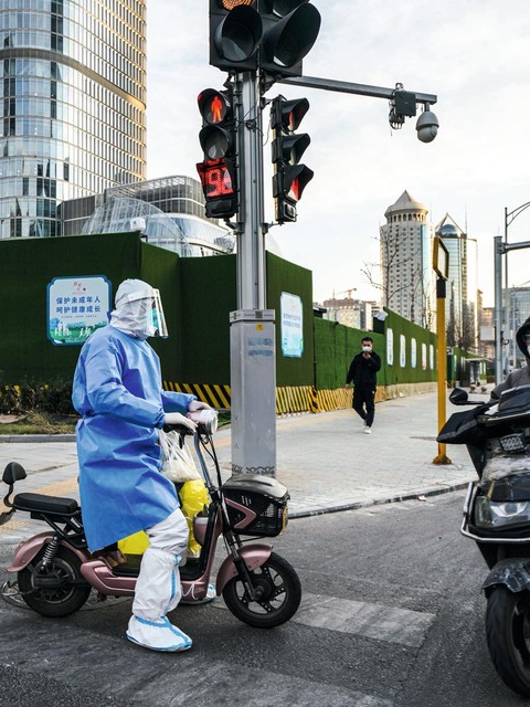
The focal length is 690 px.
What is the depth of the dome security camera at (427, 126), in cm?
780.5
